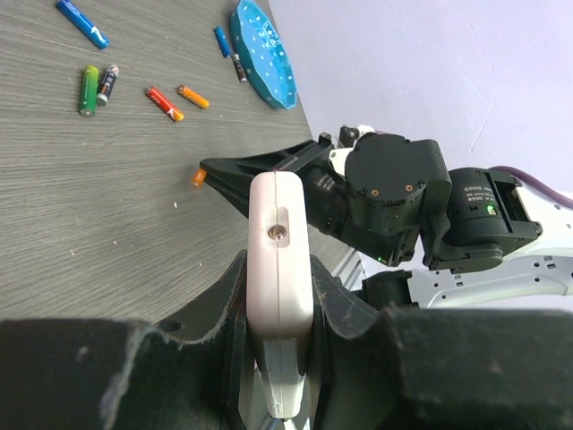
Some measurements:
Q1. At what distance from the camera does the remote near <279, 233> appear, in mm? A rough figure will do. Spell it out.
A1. ninety-three millimetres

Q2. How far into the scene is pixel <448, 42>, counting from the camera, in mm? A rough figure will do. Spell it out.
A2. seven hundred seven millimetres

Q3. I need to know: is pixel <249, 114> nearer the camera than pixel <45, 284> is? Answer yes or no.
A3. no

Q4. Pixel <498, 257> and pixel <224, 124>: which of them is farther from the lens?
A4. pixel <224, 124>

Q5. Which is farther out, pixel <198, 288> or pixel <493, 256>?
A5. pixel <198, 288>

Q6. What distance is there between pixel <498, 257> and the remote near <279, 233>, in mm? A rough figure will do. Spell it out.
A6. two hundred forty-six millimetres

